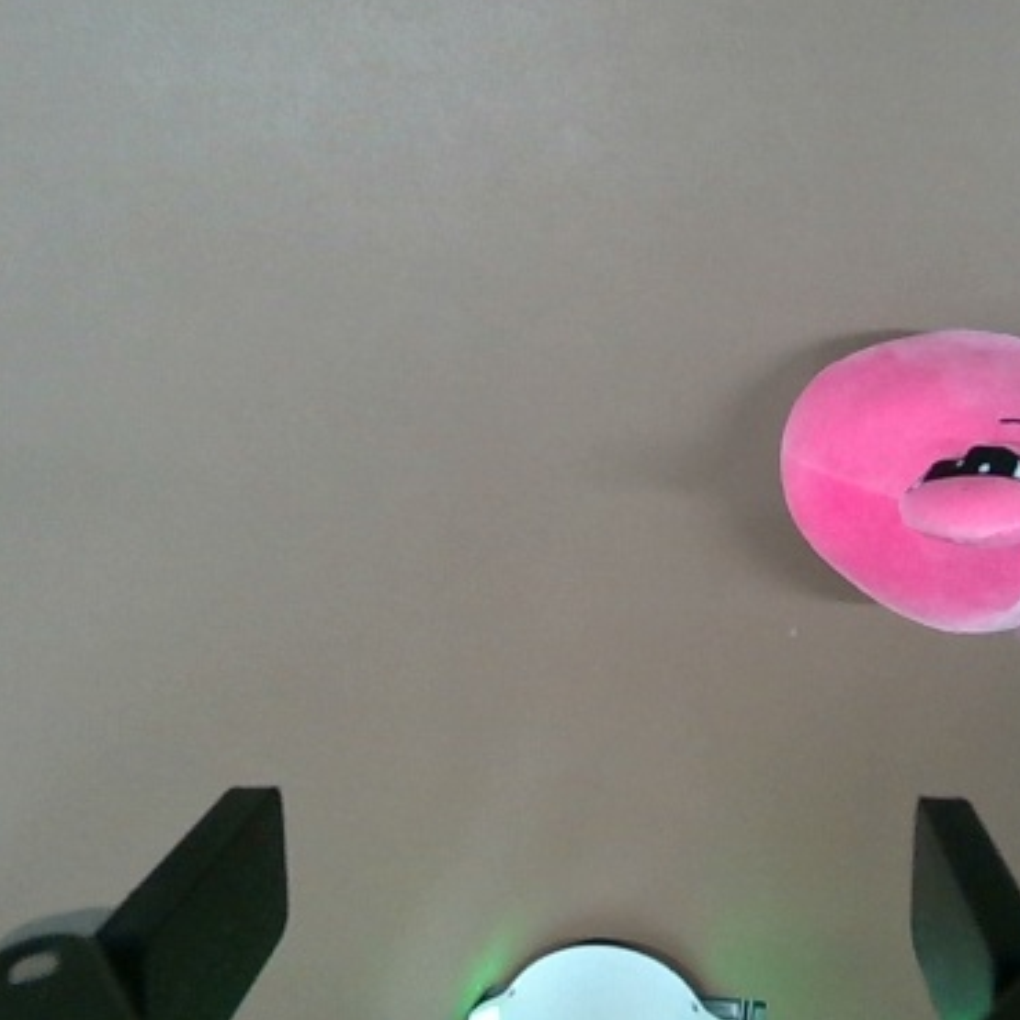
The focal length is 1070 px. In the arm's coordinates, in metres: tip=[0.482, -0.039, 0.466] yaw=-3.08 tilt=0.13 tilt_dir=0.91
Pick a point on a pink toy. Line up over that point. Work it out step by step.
Pink toy: pixel (969, 475)
Spot straight below the gripper: (719, 415)
Offset right in the image ≈ 0.112 m
Offset up in the image ≈ 0.000 m
Image right, in the arm's axes = (cos(yaw), sin(yaw)) = (cos(-3.08), sin(-3.08)) = (-0.998, -0.062)
Image up, in the arm's axes = (-sin(yaw), cos(yaw)) = (0.062, -0.998)
Move = offset right * image right + offset up * image up = 0.112 * (-0.998, -0.062) + 0.000 * (0.062, -0.998) = (-0.112, -0.007) m
Target = tip + move = (0.482, -0.039) + (-0.112, -0.007) = (0.370, -0.046) m
Length of the move = sqrt((-0.112)^2 + (-0.007)^2) = 0.112 m
Lined up before the move (within 0.02 m)? 0.112 >= 0.02, so no
